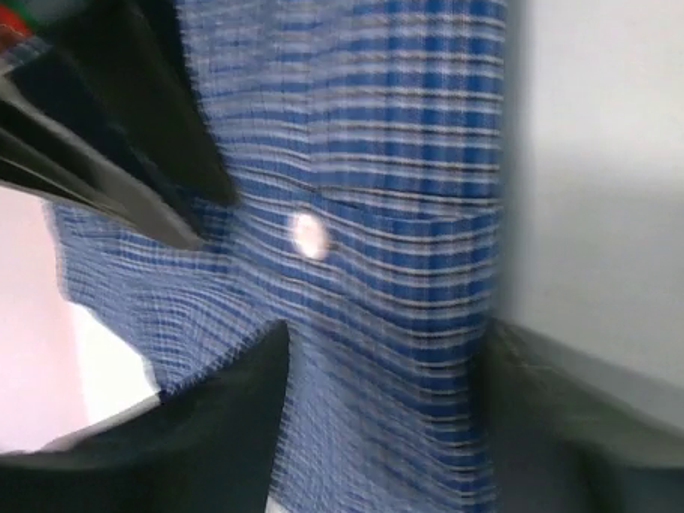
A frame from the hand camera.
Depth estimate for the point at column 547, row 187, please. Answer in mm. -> Around 123 mm.
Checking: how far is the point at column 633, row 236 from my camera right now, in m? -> Around 0.110 m.
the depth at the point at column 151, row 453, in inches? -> Around 2.7 in.
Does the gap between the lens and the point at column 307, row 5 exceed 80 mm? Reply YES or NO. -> YES.
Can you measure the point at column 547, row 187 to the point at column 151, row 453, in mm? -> Around 94 mm.
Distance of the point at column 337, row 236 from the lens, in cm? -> Around 14.8 cm.
